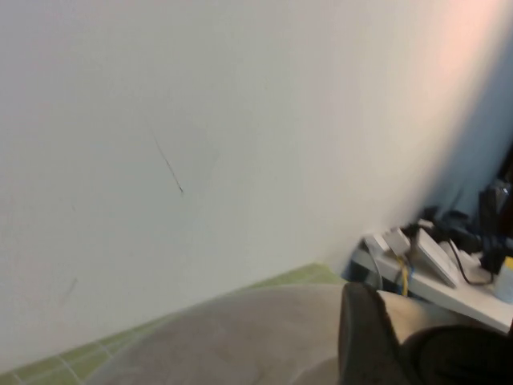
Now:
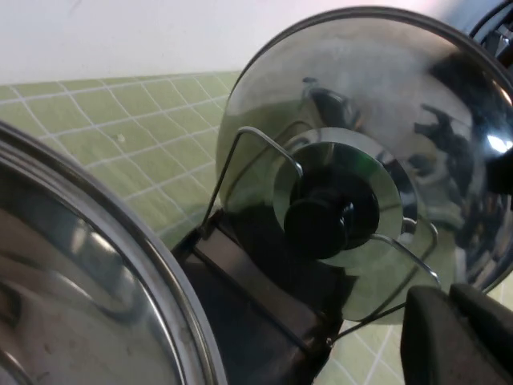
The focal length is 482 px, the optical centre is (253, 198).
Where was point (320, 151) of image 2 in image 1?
out of view
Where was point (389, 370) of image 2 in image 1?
out of view
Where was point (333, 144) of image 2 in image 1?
out of view
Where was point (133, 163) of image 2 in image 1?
out of view
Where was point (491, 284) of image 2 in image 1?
out of view
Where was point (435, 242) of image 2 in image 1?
out of view
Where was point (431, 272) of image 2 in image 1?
out of view
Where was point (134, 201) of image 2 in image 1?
out of view
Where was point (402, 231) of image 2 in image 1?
out of view
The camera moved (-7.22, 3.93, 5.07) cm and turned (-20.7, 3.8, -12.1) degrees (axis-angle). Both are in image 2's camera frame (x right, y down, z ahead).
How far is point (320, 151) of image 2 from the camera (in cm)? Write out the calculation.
In image 1: out of view, so can't triangulate
Depth by eye ≈ 27.0 cm
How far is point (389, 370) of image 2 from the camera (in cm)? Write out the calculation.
In image 1: out of view, so can't triangulate
Depth by eye ≈ 44.9 cm
